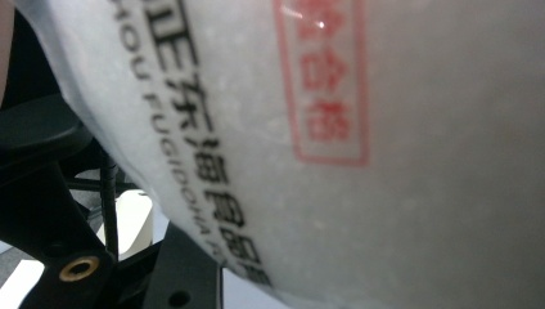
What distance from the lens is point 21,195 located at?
0.252m

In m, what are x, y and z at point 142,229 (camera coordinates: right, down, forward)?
(-0.483, 0.281, 1.034)

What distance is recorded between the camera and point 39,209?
26.9cm

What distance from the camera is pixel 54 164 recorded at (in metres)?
0.255

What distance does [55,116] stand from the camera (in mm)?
238

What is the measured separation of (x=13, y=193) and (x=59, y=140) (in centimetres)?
8.4

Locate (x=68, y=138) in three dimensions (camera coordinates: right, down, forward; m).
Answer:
(-0.161, -0.012, 0.220)

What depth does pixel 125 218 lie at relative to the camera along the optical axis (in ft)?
3.552

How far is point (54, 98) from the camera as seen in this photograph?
26.5 cm

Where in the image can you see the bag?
[354,160]

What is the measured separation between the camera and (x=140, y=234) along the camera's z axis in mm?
1028

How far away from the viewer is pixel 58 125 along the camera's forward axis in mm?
228
